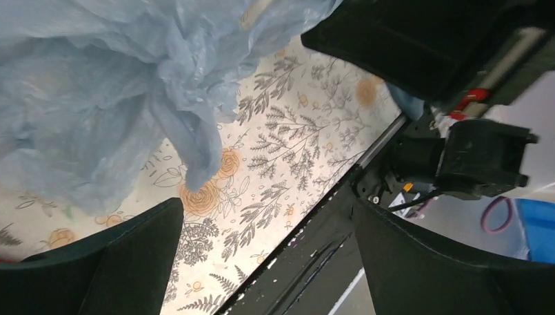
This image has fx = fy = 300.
### Depth estimate for the spot at pixel 179,208, please. (in centimetres) Answer in JSON.
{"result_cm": 14.2}

### The spot at pixel 296,121 — depth? (in centimetres) Answer in JSON.
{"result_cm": 34.4}

### Distance, the spot at pixel 289,237 to the spot at pixel 438,30? (in centimetres) Answer in JSON.
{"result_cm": 26.7}

### Estimate, in the real 3D scene, the distance from the spot at pixel 414,90 to the spot at pixel 314,10. (in centimetres) Answer in JSON.
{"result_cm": 6.6}

### Find the depth of the spot at pixel 187,207. (in centimetres) Answer in JSON.
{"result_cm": 28.2}

